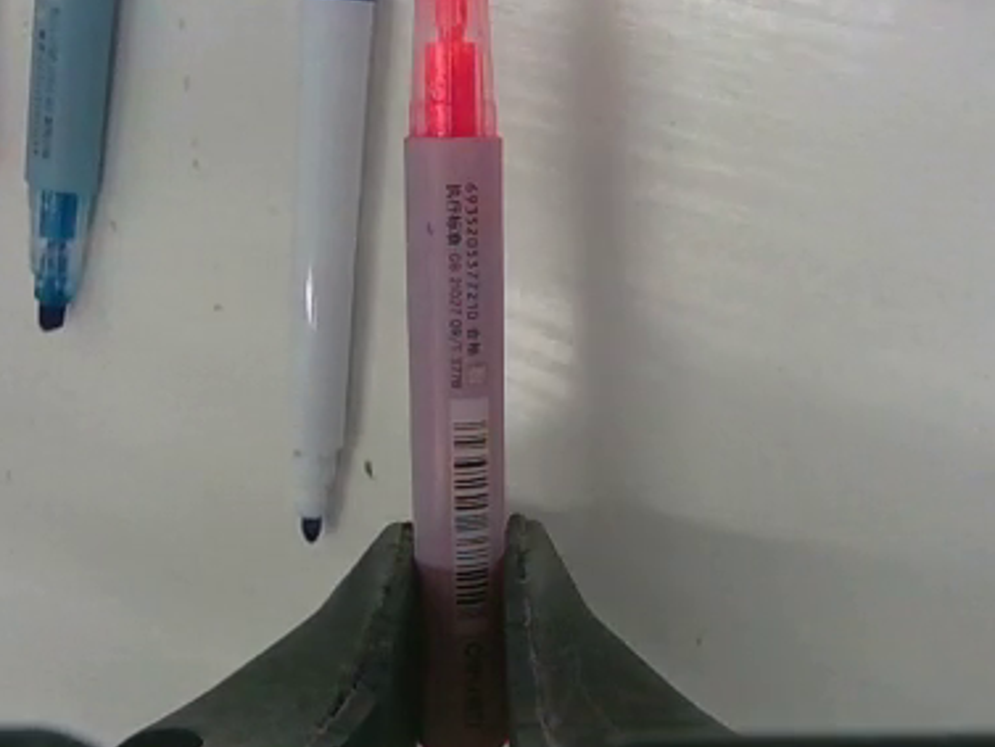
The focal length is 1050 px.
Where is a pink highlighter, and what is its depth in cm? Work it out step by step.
Pixel: (455, 154)
Opposite edges: (410, 338), (503, 337)
Apparent size = √((503 − 410)² + (338 − 337)²) = 93 px
Physical size ≈ 1.1 cm
Depth = focal length × physical size / apparent size = 1050 × 1.1 / 93 = 12.4 cm
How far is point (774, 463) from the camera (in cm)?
14.1
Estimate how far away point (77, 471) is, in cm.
19.3
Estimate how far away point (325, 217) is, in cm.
15.3
